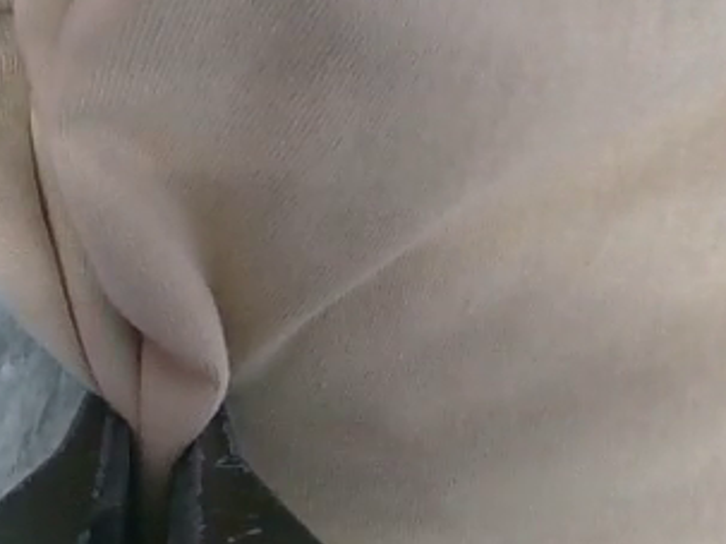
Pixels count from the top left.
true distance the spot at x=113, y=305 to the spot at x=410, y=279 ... 4 centimetres
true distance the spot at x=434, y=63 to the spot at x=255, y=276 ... 4 centimetres
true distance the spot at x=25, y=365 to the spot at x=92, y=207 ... 4 centimetres
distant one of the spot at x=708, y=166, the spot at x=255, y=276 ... the spot at x=708, y=166
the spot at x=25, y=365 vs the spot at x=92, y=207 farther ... the spot at x=25, y=365
